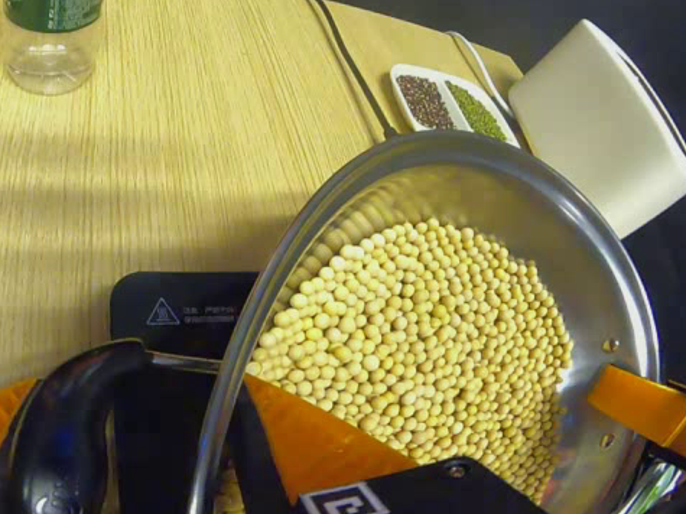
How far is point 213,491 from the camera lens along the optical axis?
10.3cm

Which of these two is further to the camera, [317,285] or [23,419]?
[317,285]

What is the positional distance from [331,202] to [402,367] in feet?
0.32

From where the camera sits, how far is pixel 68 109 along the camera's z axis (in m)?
0.23

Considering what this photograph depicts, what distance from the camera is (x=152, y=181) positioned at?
0.24 metres

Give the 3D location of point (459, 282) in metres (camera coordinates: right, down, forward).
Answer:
(0.064, 0.017, 0.245)

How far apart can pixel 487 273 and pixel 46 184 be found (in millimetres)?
253

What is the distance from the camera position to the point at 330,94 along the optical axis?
354 millimetres

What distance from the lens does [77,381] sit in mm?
111

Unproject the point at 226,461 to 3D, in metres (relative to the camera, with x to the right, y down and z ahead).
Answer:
(-0.025, 0.065, 0.116)

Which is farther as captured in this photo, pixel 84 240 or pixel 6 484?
pixel 84 240

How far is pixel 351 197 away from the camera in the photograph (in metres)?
0.17

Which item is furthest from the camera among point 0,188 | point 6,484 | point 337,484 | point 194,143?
point 194,143

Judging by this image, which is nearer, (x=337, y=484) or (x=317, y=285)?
(x=337, y=484)

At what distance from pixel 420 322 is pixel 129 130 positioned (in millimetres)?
208

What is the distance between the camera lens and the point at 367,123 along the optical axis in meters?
0.36

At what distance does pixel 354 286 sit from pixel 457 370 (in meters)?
0.08

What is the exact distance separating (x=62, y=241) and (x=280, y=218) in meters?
0.13

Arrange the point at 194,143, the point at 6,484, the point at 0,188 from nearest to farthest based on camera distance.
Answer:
the point at 6,484 < the point at 0,188 < the point at 194,143

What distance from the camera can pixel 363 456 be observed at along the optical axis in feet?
0.37

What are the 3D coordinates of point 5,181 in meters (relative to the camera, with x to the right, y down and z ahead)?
(-0.177, -0.042, 0.193)

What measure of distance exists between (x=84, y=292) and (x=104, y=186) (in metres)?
0.07

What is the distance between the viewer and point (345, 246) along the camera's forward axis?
21.2 cm
